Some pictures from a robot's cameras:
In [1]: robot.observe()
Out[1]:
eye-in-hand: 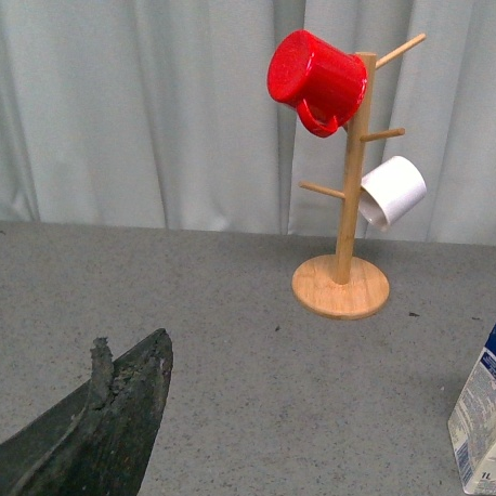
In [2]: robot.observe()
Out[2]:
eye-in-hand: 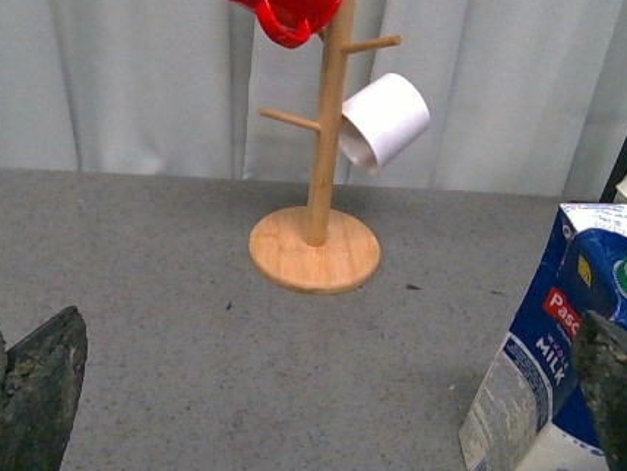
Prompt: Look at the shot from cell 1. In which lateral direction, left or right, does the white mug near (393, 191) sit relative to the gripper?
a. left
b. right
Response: b. right

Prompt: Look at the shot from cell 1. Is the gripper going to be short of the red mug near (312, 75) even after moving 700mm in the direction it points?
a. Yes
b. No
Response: b. No

